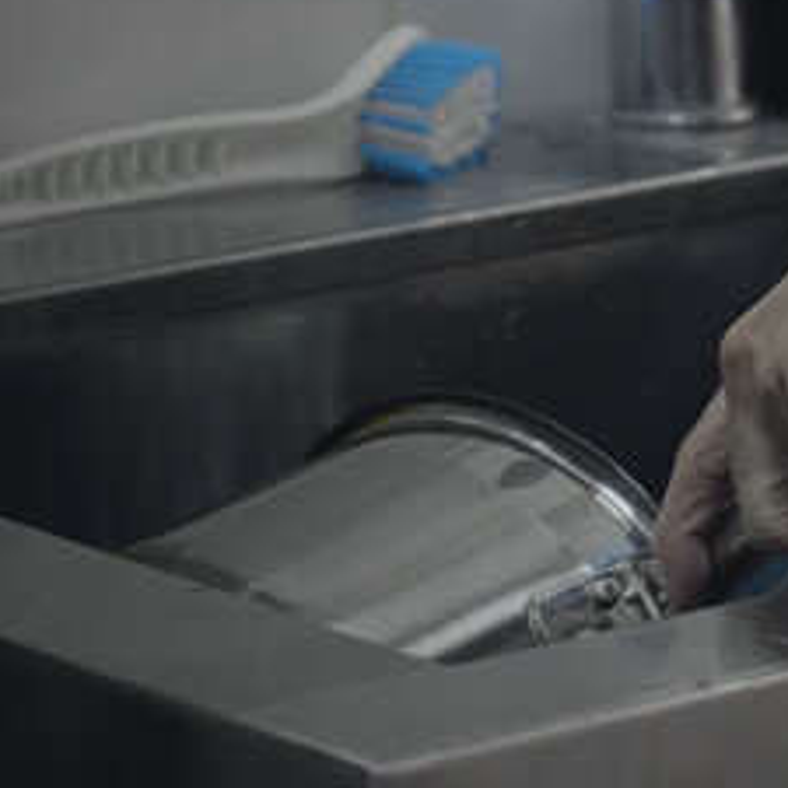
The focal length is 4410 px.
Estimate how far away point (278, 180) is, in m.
1.51
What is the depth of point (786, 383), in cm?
103.5
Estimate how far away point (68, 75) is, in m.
1.49
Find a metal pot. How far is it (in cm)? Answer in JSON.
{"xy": [436, 537], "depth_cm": 113.7}
